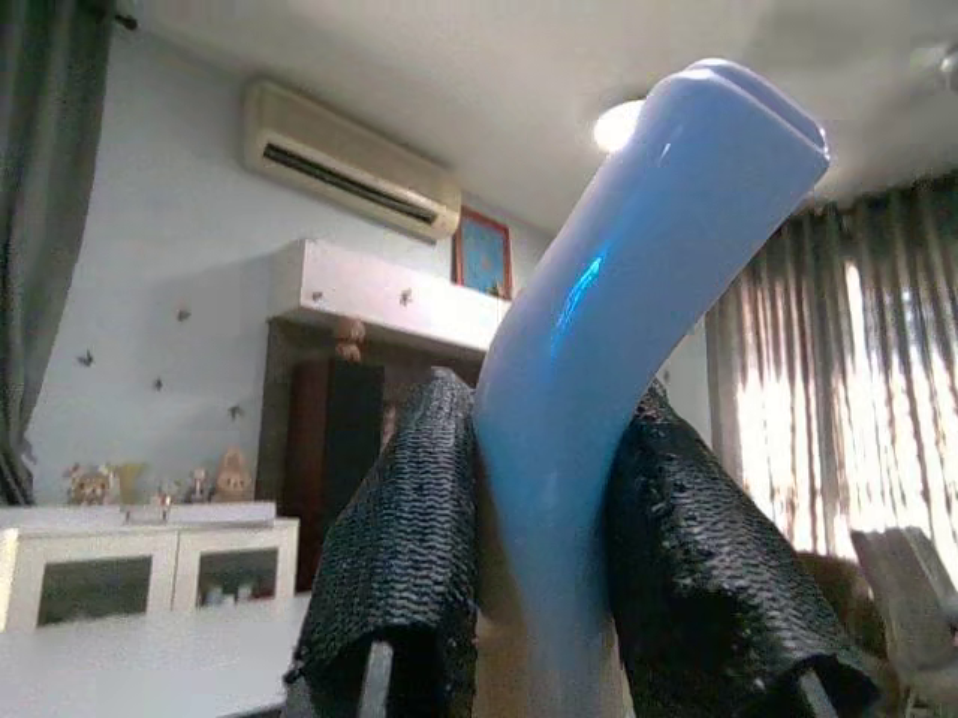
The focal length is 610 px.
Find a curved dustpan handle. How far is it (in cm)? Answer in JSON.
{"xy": [723, 156], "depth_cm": 7.5}
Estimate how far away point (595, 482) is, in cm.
7.5
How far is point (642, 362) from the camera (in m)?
0.077
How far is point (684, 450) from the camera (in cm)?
7.3
